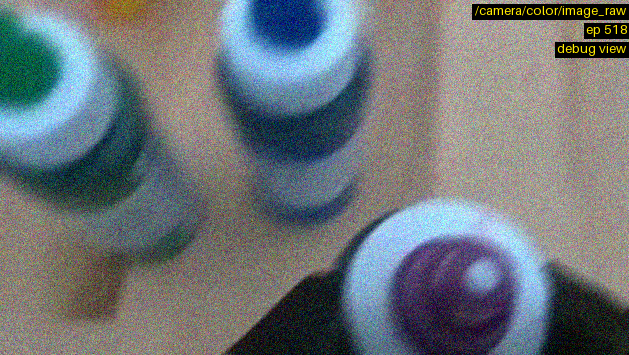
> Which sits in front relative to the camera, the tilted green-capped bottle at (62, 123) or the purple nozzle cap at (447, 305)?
The purple nozzle cap is closer.
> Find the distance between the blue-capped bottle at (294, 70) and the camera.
I'd say 0.138 m.
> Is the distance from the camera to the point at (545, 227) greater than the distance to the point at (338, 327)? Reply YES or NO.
YES
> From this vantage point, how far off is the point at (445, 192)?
0.225 m or so.
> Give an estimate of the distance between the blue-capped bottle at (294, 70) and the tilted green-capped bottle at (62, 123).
I'd say 0.044 m.
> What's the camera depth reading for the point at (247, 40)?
Estimated at 0.139 m.
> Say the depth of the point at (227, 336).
About 0.214 m from the camera.
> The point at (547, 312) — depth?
Estimated at 0.089 m.
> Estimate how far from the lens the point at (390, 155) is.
About 0.230 m from the camera.
